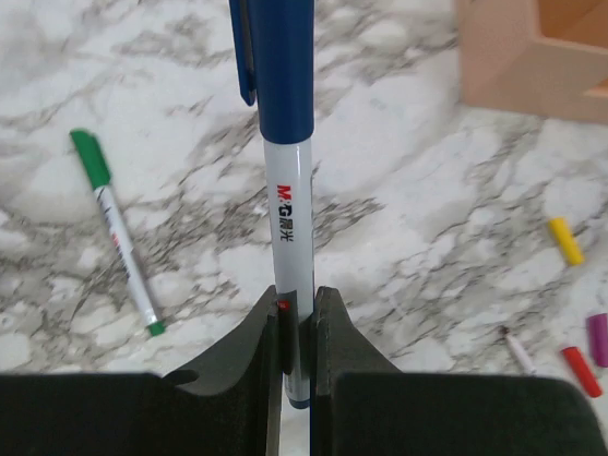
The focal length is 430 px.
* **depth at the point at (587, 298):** 33.5 centimeters
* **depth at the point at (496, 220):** 33.5 centimeters
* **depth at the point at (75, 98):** 29.5 centimeters
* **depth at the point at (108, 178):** 28.2 centimeters
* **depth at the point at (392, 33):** 35.5 centimeters
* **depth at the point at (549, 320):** 32.5 centimeters
